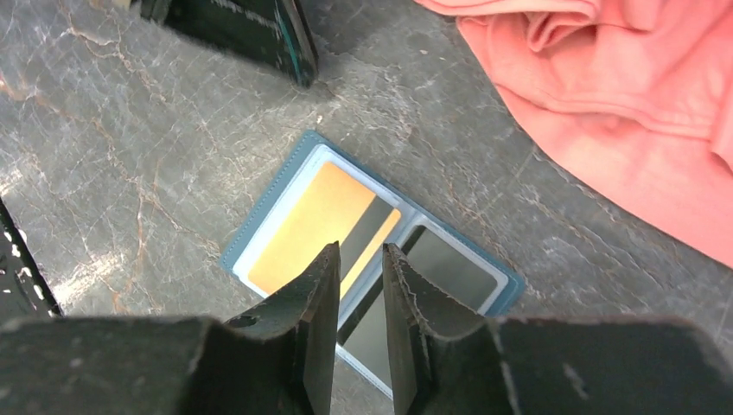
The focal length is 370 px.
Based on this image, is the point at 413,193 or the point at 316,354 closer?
the point at 316,354

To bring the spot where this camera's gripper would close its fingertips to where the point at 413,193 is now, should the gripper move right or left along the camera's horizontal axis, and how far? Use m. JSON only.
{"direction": "right", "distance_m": 0.031}

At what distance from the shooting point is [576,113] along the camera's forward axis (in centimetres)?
19.7

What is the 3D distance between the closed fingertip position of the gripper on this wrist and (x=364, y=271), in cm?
6.8

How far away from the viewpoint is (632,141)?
20.3 cm

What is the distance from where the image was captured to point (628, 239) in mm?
209

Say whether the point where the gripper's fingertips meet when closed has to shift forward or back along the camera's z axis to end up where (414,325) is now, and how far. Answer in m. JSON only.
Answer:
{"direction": "back", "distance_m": 0.080}

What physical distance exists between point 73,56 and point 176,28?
0.144 m

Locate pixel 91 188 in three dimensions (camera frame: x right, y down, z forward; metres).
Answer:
(-0.188, -0.014, 0.254)

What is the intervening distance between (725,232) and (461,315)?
0.212 metres

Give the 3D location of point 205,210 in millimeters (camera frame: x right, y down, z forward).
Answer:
(-104, 1, 243)

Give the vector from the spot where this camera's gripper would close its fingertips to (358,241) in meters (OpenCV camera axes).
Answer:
(-0.002, 0.002, 0.066)

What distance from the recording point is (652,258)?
207 mm

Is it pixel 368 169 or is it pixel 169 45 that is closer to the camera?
pixel 368 169

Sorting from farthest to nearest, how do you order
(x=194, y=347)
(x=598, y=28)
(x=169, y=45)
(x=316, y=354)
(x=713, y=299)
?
(x=169, y=45), (x=713, y=299), (x=598, y=28), (x=316, y=354), (x=194, y=347)

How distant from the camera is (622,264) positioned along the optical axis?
20.9cm

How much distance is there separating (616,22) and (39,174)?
1.193 ft

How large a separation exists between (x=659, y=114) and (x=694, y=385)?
222mm

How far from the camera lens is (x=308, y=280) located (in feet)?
0.332

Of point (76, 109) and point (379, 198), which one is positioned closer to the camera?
point (379, 198)

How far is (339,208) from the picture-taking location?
0.216m

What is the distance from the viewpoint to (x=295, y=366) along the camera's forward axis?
0.054m

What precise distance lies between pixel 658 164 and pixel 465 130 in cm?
10.5

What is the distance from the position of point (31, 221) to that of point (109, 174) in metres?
0.069

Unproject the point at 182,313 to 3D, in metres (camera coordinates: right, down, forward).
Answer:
(-0.120, 0.069, 0.245)

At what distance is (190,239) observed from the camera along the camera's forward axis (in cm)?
24.4

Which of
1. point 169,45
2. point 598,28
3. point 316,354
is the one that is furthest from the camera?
point 169,45
